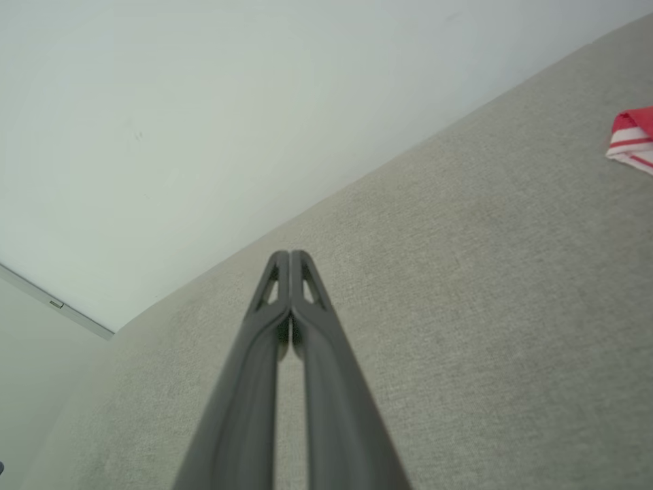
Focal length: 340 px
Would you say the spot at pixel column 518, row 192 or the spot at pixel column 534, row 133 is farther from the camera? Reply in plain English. That would be the spot at pixel column 534, row 133.
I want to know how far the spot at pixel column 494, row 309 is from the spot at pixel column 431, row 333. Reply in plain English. Roughly 4.2 centimeters in a straight line.
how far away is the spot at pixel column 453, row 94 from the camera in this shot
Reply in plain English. Close to 58.1 centimeters.
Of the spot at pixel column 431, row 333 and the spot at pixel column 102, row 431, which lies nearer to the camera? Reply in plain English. the spot at pixel column 431, row 333
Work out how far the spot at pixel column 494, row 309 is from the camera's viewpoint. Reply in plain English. The camera is 22.2 centimeters from the spot at pixel column 494, row 309.
